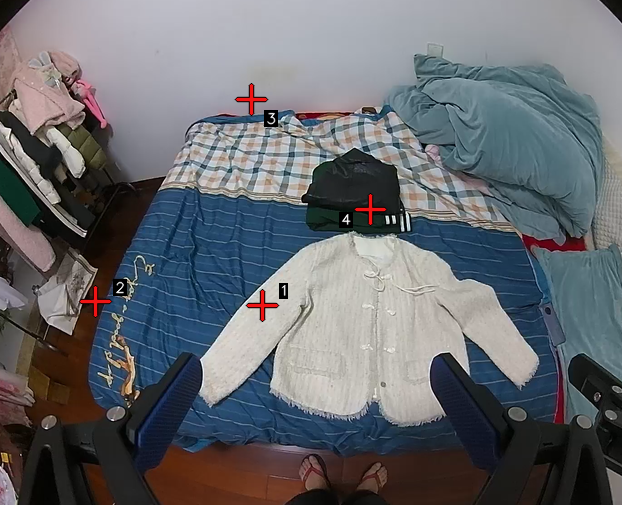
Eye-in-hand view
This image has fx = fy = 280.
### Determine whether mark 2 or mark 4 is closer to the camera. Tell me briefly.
I'd say mark 4.

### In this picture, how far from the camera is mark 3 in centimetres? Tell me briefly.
Roughly 127.9 cm.

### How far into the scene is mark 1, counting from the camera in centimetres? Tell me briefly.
Roughly 72.0 cm.

